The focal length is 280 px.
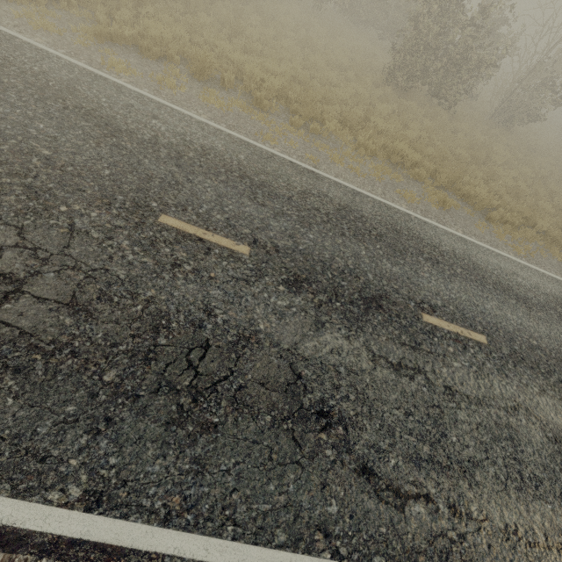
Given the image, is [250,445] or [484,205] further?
[484,205]

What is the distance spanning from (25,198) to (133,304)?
2.18 metres

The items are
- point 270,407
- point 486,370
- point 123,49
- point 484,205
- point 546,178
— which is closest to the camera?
point 270,407

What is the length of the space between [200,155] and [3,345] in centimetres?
452

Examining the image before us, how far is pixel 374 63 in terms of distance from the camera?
15594 millimetres

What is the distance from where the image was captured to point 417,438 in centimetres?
394

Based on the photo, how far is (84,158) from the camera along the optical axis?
15.2ft

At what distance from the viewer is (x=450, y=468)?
12.7 ft

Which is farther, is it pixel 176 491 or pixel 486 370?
pixel 486 370

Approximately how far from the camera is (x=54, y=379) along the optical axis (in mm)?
2910

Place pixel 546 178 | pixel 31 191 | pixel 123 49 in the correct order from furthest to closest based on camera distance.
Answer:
pixel 546 178 → pixel 123 49 → pixel 31 191

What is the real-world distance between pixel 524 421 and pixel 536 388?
96 centimetres

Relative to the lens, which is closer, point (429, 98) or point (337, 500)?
point (337, 500)

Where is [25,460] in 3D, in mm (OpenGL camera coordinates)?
(-2309, -1625, -2543)

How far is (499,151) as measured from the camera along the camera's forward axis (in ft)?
46.9

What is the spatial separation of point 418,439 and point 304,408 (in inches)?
68.9

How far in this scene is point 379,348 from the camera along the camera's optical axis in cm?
455

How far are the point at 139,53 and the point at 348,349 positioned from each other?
9.53 meters

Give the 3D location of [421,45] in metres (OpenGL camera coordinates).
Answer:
(6.63, 11.09, -13.22)

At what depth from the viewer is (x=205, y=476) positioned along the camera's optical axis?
2918 mm

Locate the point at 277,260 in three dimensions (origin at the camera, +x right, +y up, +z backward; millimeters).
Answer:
(-53, 356, -4844)

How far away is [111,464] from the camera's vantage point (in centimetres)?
272

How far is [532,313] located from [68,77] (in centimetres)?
1163
